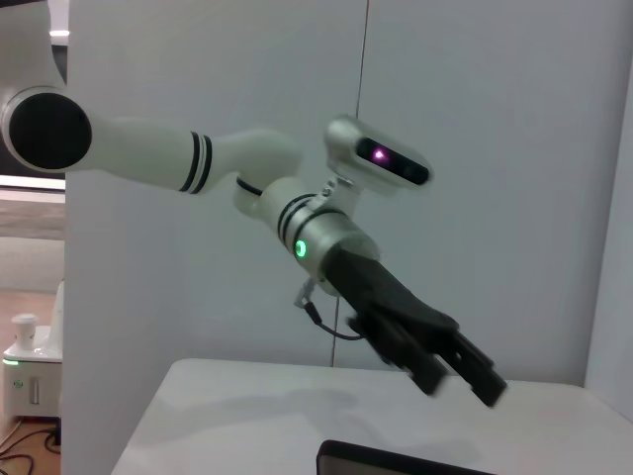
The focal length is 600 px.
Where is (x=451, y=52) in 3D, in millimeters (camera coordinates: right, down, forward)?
(175, -256, 823)

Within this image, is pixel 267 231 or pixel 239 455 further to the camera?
pixel 267 231

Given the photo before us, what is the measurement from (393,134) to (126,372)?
0.51 meters

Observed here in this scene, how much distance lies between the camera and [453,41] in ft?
2.69

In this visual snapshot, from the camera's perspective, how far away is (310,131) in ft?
2.71

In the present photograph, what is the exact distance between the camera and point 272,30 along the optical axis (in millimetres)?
802

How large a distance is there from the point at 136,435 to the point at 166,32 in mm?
505

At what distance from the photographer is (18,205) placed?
603.6 centimetres

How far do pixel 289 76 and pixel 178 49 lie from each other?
5.87 inches

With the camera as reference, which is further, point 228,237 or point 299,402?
point 228,237

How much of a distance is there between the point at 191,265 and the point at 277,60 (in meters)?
0.31

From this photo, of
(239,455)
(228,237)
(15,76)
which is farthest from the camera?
(228,237)

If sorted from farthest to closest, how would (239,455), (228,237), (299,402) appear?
(228,237), (299,402), (239,455)

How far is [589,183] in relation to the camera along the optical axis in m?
0.86

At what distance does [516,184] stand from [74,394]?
705 millimetres

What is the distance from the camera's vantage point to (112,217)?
2.718 feet

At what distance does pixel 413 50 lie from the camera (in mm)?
820

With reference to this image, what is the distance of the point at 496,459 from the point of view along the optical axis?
637 mm

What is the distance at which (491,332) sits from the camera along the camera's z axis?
0.88 meters

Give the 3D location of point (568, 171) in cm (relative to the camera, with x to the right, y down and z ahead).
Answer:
(34.7, -9.7, 85.5)

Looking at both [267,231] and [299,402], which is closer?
[299,402]

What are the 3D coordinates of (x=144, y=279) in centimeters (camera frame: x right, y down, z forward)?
(-25.1, 5.6, 84.6)

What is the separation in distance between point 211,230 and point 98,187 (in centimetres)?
16.1
